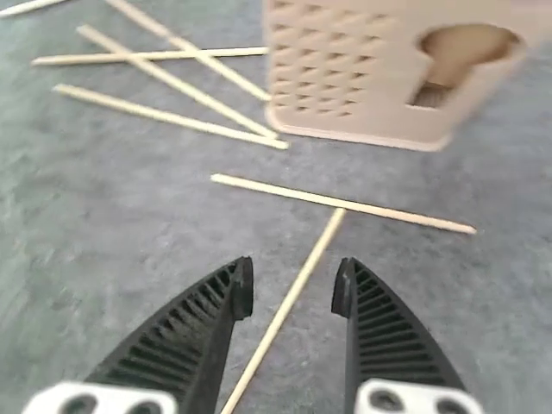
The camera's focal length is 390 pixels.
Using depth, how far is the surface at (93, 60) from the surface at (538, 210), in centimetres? 37.1 cm
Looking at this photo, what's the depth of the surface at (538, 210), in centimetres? 28.8 cm
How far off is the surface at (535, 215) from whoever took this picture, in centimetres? 28.7 cm
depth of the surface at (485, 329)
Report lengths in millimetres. 265 mm
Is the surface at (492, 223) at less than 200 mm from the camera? no
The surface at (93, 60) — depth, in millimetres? 326 mm
